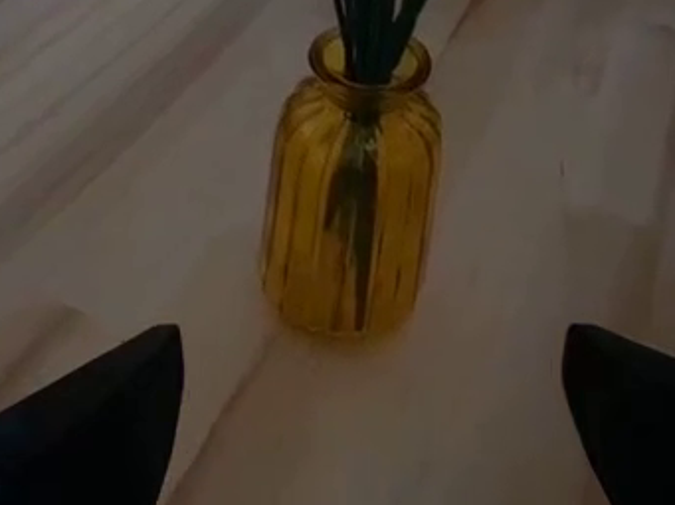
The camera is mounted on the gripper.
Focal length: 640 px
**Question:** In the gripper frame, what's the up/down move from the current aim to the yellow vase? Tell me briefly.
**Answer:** Looks like 13mm up.

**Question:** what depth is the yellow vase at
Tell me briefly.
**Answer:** It's roughly 204mm from the lens.

